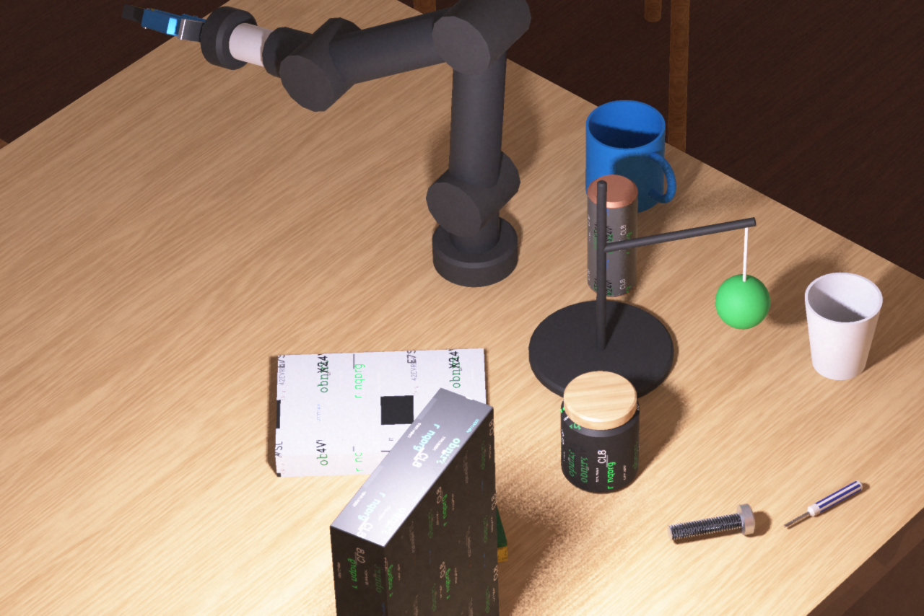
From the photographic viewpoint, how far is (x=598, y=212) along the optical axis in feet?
10.49

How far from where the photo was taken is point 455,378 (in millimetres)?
3272

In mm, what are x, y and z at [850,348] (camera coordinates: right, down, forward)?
(399, 42, 3263)

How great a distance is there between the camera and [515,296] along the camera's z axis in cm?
341.0

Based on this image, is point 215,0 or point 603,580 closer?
point 603,580

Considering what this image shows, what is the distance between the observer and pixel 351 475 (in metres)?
3.22

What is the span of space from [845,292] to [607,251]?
0.26 meters

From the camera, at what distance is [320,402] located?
3251 millimetres

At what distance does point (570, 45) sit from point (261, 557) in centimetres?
220.1

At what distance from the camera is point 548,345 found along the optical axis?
3.33m

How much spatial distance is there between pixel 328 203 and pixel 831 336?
2.016 ft

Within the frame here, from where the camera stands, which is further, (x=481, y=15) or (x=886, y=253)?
(x=886, y=253)

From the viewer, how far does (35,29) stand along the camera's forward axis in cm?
526.5

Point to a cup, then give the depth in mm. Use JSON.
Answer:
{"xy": [842, 323], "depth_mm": 3234}

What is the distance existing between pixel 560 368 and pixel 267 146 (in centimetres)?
50.7

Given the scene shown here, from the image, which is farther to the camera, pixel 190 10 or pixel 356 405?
pixel 190 10

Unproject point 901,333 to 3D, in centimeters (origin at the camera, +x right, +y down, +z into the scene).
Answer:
(46.4, 2.7, 335.2)

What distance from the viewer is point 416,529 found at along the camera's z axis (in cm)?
277.9

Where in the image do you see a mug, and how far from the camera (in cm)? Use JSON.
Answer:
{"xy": [629, 149], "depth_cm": 344.4}
